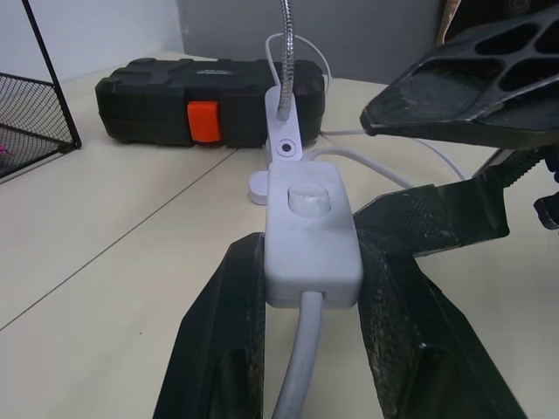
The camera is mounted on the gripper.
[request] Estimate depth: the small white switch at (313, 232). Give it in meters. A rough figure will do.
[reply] Close to 0.09 meters.
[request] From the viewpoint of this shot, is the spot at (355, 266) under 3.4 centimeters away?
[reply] no
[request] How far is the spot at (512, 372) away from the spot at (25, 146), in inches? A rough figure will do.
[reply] Approximately 19 inches.
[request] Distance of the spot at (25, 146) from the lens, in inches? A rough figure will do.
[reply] The spot at (25, 146) sits about 15 inches away.
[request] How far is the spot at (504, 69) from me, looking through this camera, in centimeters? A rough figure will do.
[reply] It's roughly 6 centimeters from the lens.
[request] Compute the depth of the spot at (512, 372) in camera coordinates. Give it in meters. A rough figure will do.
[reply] That's 0.17 meters.
